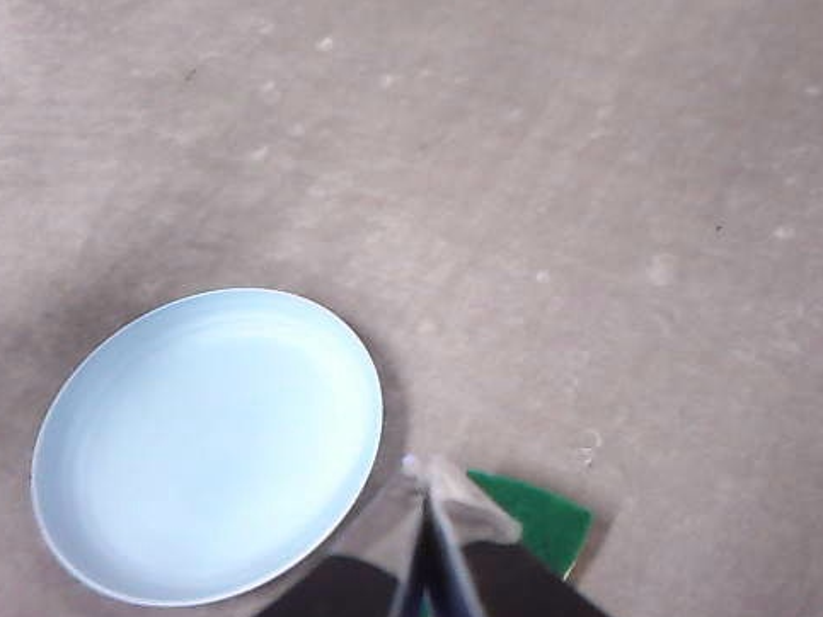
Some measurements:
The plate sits 18 inches from the camera.
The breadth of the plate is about 8 inches.
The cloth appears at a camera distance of 15 inches.
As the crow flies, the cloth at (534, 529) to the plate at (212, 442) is 8 inches.
